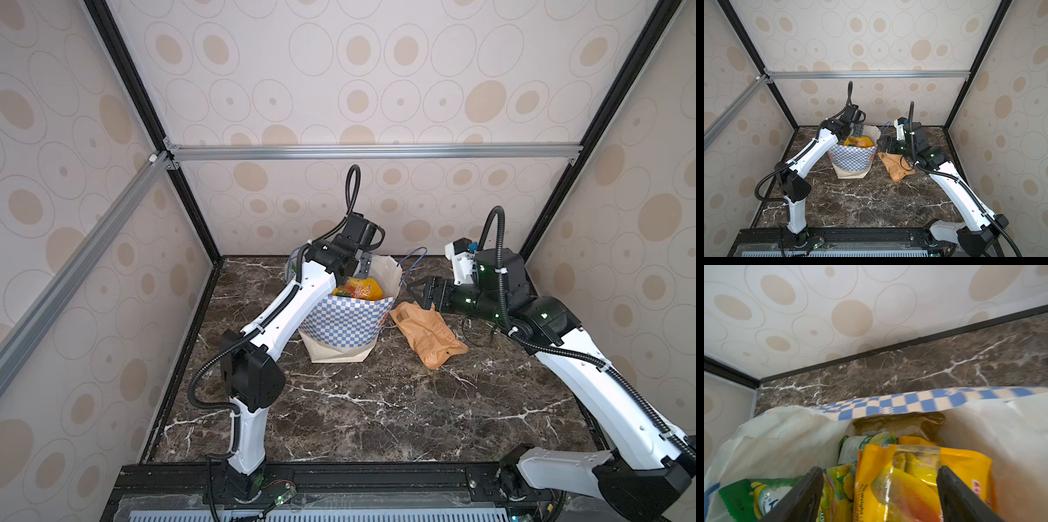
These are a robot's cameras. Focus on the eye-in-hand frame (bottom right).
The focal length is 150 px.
the green-and-yellow packet located at 745,498 height off gripper centerline, wrist view: down by 1.8 in
the crinkly yellow-orange snack packet located at 900,489 lateral offset from jaws: right by 0.9 in
the green-and-yellow packet located at 745,498 left or right of hand: left
gap fingertips the gold-brown foil bag located at 898,423: 8.4 in
end effector advance needed to reach the green-and-yellow packet located at 745,498: 0.6 in
vertical aim offset for the crinkly yellow-orange snack packet located at 900,489, gripper frame: down by 2.3 in
